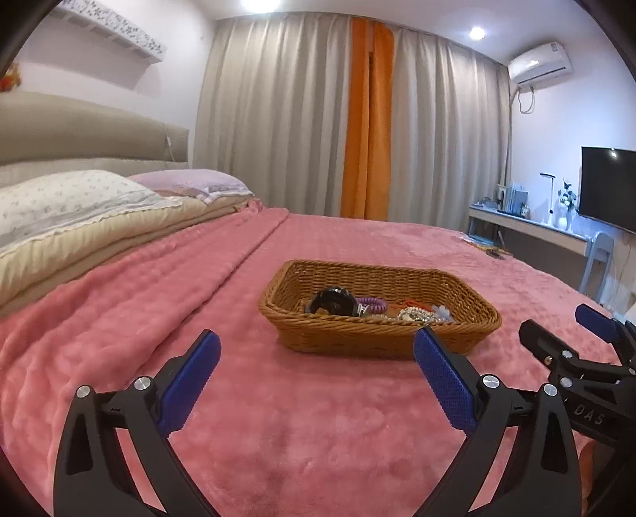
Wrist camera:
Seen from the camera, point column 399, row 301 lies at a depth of 38.1 centimetres.
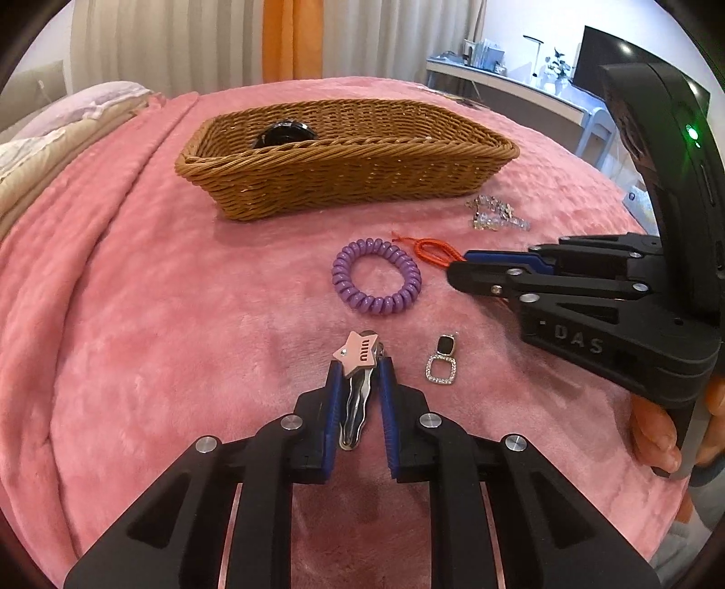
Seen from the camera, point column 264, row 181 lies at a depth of 15.9 centimetres.
